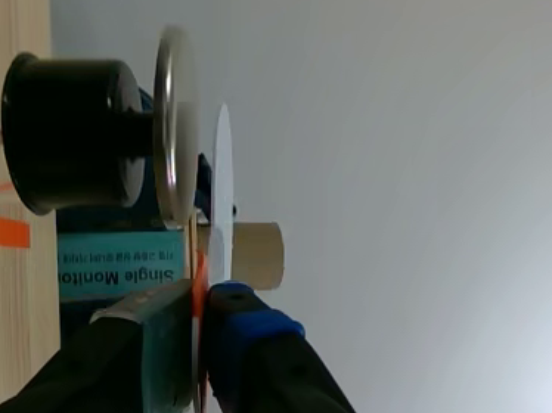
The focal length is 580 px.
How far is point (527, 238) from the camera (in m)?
1.150
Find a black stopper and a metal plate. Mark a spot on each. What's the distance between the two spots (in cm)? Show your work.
Black stopper: at (76, 124), depth ≈ 13.0 cm
Metal plate: at (174, 87), depth ≈ 12.5 cm
Offset in the image plane ≈ 2.4 cm
Depth offset = 13.0 − 12.5 = 0.5 cm
Total distance = √(offset in the image plane² + depth offset²) = √(2.4² + 0.5²) = 2.5 cm
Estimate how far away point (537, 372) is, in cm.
148.1
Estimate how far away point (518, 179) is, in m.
1.047
